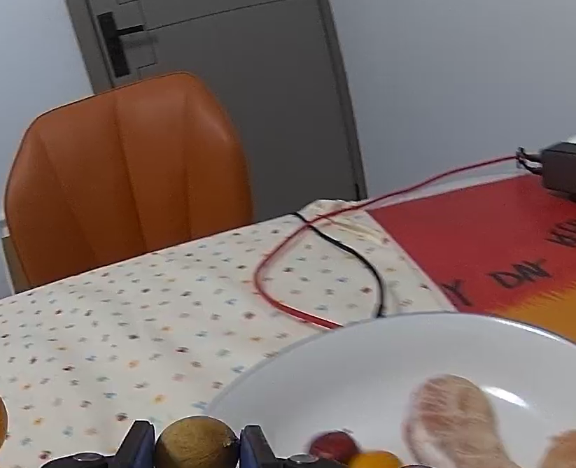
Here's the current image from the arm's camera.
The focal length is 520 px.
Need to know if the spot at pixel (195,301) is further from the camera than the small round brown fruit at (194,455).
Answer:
yes
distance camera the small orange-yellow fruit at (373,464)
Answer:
Roughly 0.20 metres.
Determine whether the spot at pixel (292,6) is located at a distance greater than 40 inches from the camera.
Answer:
yes
